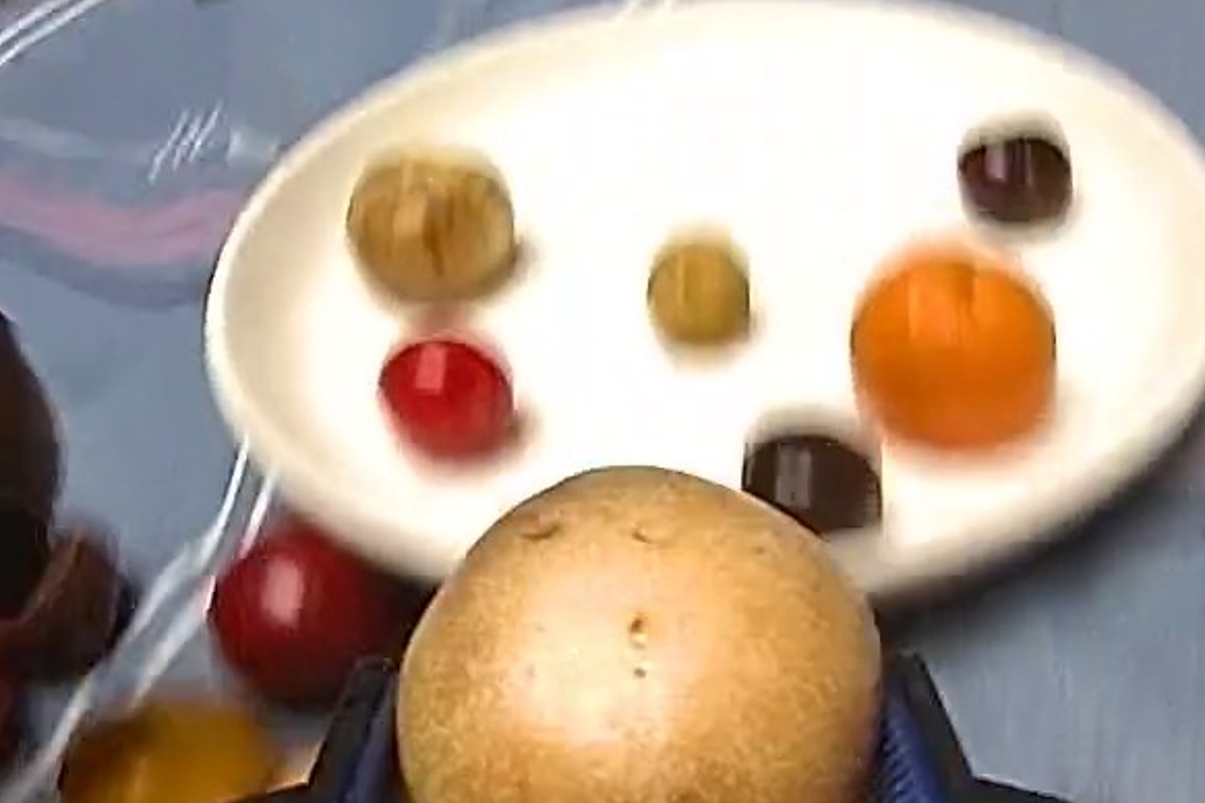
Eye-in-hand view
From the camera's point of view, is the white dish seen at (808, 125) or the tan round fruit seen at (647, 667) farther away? the white dish
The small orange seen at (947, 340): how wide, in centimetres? around 4.3 centimetres
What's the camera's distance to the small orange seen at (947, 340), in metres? around 0.258 metres
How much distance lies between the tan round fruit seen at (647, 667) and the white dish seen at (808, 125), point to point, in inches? around 12.3 inches
